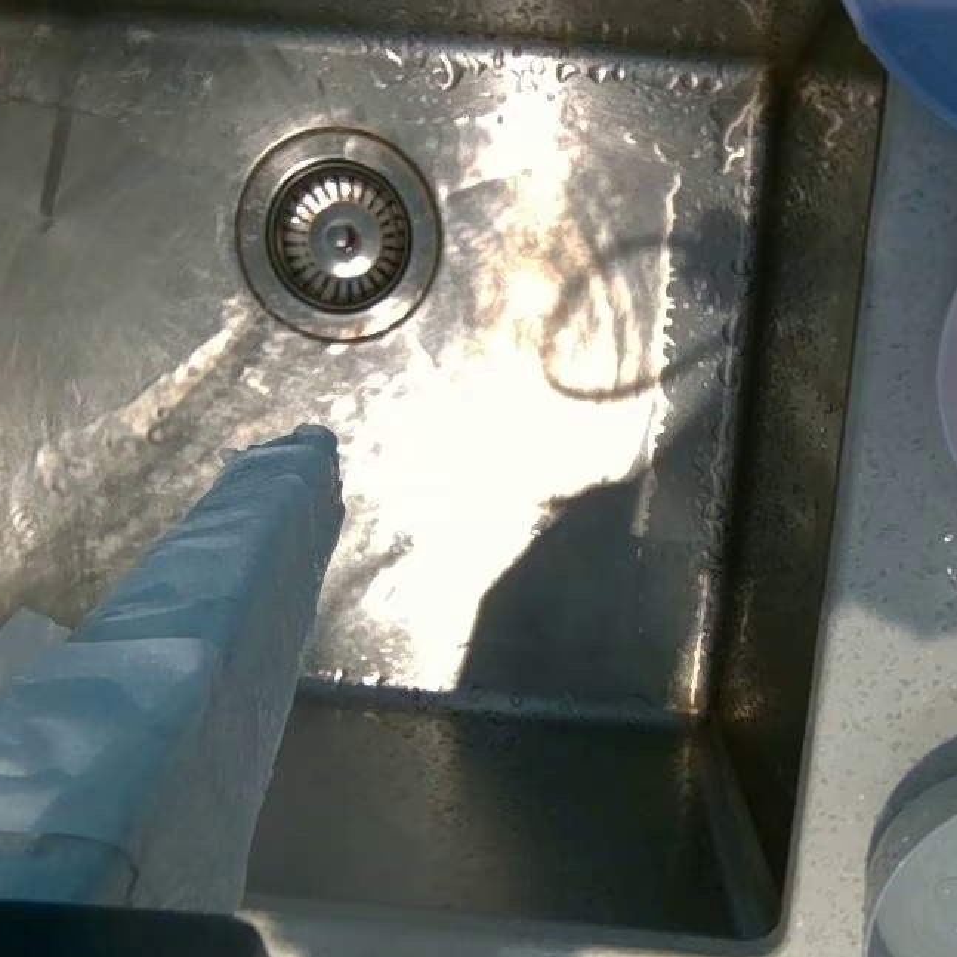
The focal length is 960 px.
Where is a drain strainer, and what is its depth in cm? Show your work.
Pixel: (337, 231)
Edge pixels: (337, 130), (337, 339)
Size in pixels = 339 − 130 = 209 px
Real size ≈ 11.6 cm
Distance from the camera = focal length × real size ÷ size in pixels = 960 × 11.6 ÷ 209 = 53.3 cm
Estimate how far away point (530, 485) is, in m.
0.557
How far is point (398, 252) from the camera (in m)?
0.545
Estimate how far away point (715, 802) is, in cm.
47.8
